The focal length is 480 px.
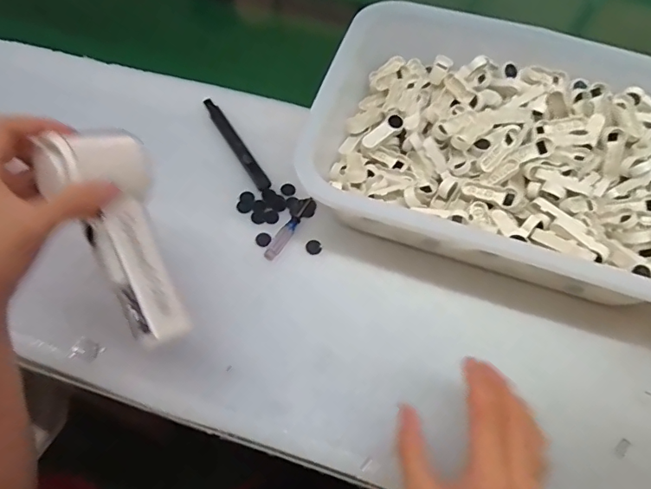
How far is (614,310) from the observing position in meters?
0.451

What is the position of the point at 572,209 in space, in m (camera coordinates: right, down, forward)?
(0.217, -0.031, 0.436)

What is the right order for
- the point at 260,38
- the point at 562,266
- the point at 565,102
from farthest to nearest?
the point at 260,38 → the point at 565,102 → the point at 562,266

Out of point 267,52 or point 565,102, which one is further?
point 267,52

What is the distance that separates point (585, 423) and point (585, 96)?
0.991 feet

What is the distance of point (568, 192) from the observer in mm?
436

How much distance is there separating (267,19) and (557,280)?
1.459 metres

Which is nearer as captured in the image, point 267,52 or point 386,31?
point 386,31

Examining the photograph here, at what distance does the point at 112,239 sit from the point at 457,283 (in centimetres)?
32.2

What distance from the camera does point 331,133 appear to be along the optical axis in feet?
1.472

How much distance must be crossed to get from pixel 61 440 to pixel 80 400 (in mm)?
63

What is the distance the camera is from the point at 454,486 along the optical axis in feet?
0.987

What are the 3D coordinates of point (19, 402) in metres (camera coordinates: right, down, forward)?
(-0.217, 0.112, 0.329)

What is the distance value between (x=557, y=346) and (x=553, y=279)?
5.8 cm

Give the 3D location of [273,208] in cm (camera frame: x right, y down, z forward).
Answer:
(-5.1, -3.5, 46.9)

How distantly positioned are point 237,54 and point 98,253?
1.449 m

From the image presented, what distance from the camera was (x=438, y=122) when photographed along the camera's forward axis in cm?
45.8

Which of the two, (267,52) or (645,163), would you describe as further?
(267,52)

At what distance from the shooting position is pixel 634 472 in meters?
0.369

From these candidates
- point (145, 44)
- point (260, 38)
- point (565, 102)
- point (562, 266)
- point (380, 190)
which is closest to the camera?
point (562, 266)

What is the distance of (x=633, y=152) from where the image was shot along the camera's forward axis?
0.470m

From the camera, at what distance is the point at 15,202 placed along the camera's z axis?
0.909ft

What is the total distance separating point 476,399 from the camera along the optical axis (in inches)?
12.48
